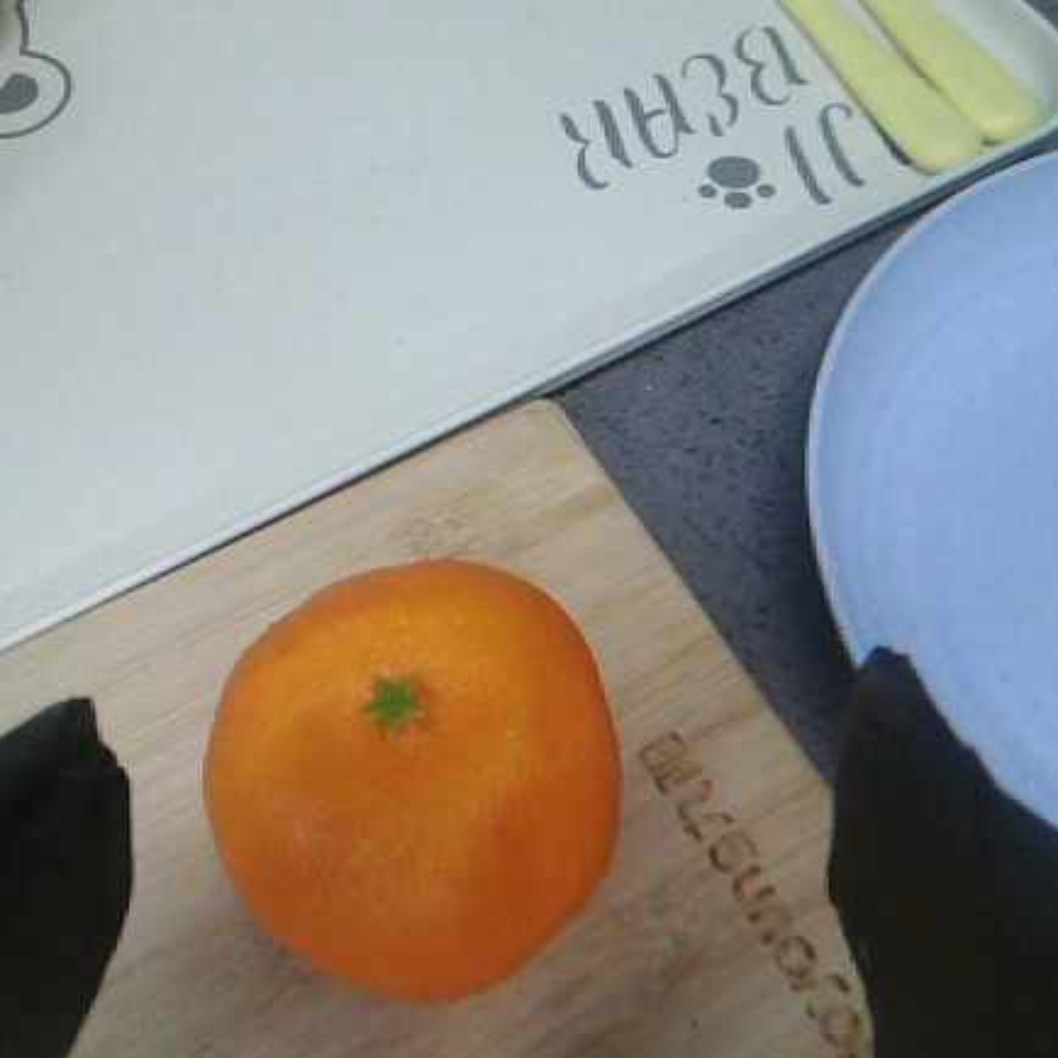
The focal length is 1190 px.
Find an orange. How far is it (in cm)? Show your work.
Location: (413, 766)
Opposite edges: (362, 574), (466, 992)
Size in the image = √((466 - 362)² + (992 - 574)²) = 431 px
True size ≈ 7.1 cm
Depth = focal length × true size / size in the image = 1190 × 7.1 / 431 = 19.6 cm
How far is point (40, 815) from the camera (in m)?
0.10
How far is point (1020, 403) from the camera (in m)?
0.30
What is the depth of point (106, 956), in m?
0.11
